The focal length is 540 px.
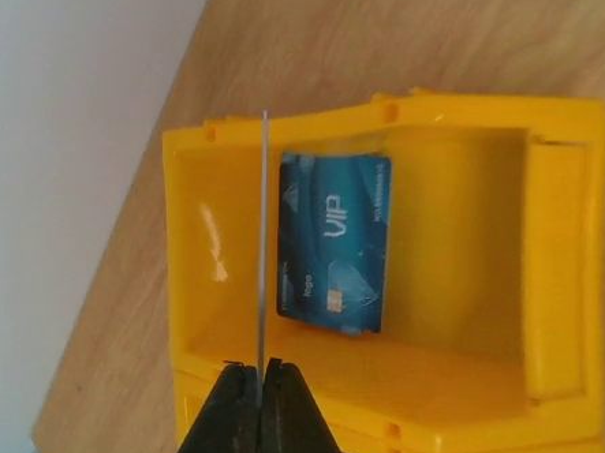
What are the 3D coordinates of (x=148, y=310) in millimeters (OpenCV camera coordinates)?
(-119, 64, 406)

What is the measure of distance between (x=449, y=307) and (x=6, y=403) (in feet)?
1.424

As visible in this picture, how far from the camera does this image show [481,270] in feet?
0.814

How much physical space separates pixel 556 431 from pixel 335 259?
120mm

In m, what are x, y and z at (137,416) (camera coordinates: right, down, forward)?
(-0.134, 0.154, 0.428)

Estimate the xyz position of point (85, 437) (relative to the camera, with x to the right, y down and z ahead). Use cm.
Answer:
(-20.0, 19.4, 48.2)

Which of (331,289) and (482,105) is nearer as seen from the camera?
(482,105)

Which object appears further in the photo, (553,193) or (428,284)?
(428,284)

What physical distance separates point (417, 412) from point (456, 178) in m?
0.107

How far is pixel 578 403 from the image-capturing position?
0.647 feet

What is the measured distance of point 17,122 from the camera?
0.984ft

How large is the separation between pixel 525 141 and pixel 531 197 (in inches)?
1.13

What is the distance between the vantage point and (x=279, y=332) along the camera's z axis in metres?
0.292

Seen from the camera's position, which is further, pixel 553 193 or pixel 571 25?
pixel 571 25

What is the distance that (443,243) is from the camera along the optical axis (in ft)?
0.844

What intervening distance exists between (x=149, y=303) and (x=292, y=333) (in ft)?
0.521

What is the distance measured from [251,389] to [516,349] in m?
0.190

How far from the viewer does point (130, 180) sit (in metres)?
0.400

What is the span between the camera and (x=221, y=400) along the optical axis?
0.255 ft

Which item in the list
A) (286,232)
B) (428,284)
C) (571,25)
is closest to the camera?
(571,25)

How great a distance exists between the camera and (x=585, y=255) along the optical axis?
19.4 cm

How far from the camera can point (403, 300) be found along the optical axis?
0.272 meters

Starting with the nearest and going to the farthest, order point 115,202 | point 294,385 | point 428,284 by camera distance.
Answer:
point 294,385 → point 428,284 → point 115,202
